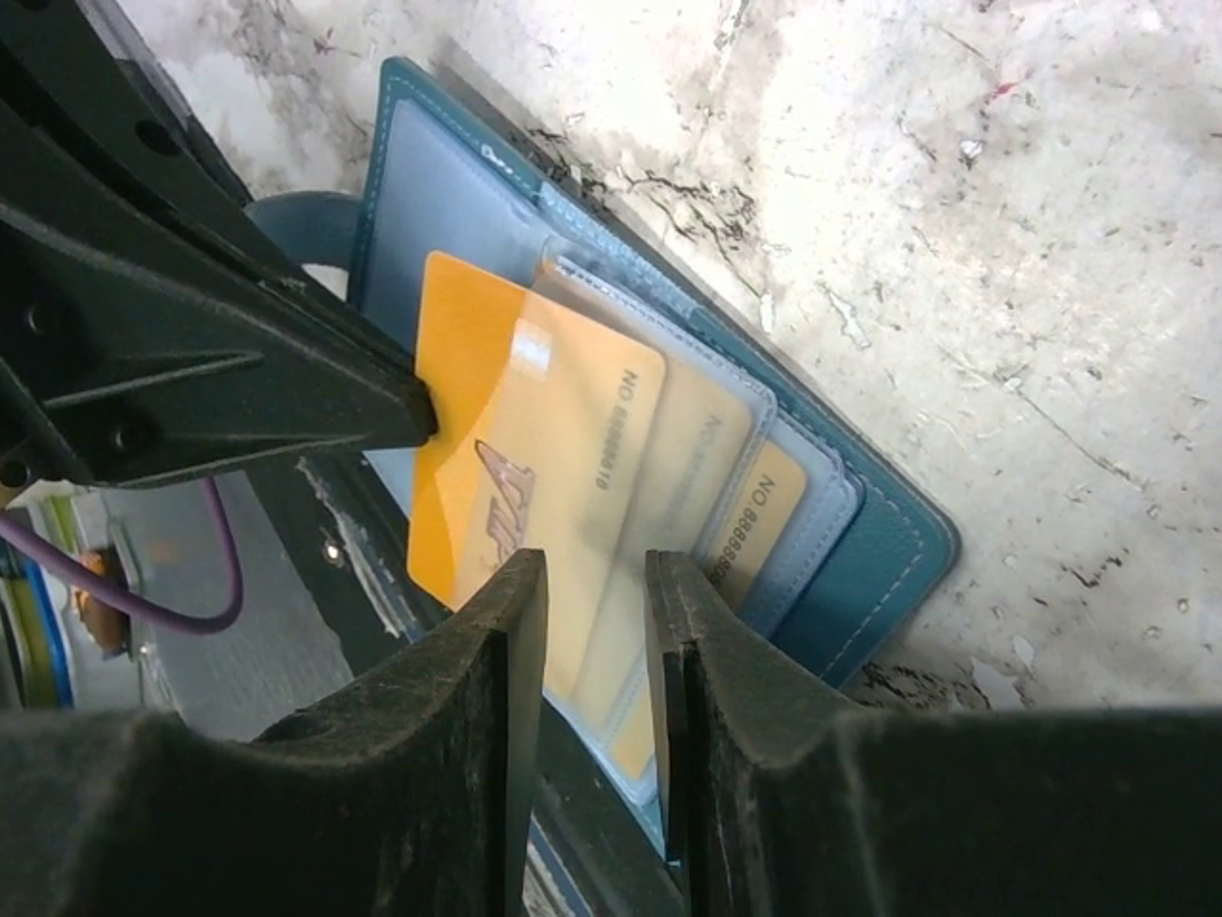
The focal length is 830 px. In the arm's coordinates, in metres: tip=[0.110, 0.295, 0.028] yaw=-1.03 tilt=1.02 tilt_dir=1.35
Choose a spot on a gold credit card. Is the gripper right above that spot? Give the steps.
Gold credit card: at (522, 486)
Going straight down, the gripper lands at: (640, 553)
Error right in the image: about -0.030 m
Error up in the image: about 0.008 m
Image right, in the arm's axes = (cos(yaw), sin(yaw)) = (cos(-1.03), sin(-1.03)) = (0.515, -0.857)
Image up, in the arm's axes = (-sin(yaw), cos(yaw)) = (0.857, 0.515)
Move = error right * image right + error up * image up = -0.030 * (0.515, -0.857) + 0.008 * (0.857, 0.515) = (-0.009, 0.030) m
New position = tip + move = (0.110, 0.295) + (-0.009, 0.030) = (0.101, 0.325) m
Distance to move = sqrt((-0.009)^2 + 0.030^2) = 0.031 m
Lined up (within 0.02 m)? 0.031 >= 0.02, so no
